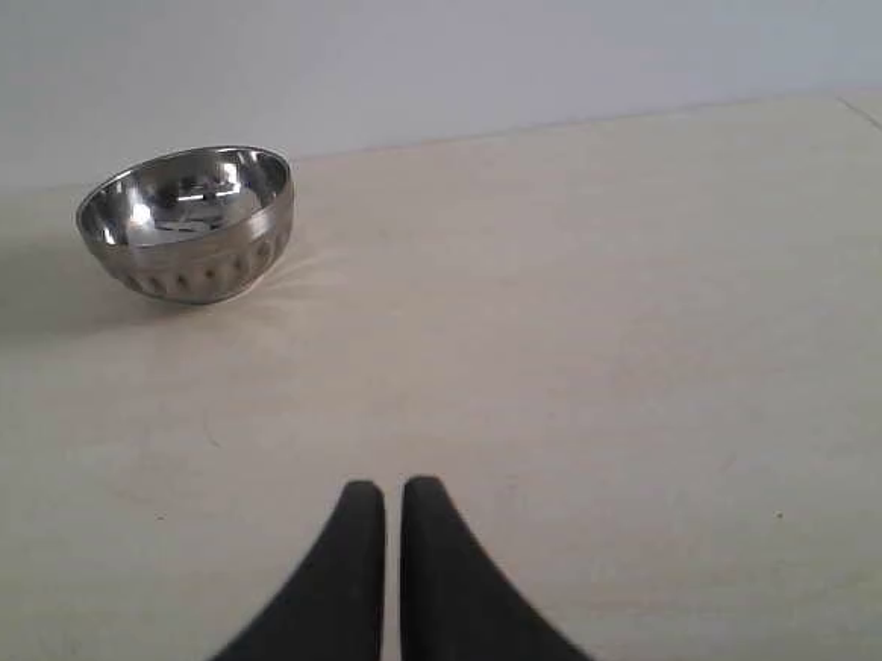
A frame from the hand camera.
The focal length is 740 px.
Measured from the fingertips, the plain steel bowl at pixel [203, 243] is three hundred thirty-three millimetres away.
